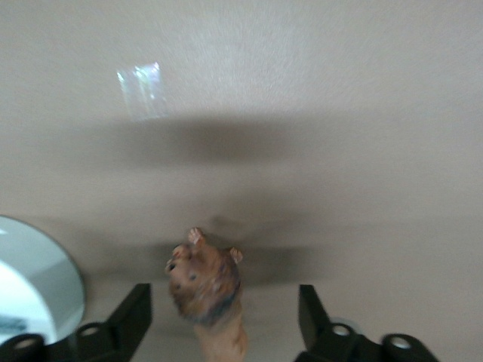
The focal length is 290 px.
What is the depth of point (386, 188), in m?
0.195
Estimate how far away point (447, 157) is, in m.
0.191
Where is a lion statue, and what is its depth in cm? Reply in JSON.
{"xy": [205, 289], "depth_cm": 12.9}
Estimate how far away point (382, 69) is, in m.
0.174
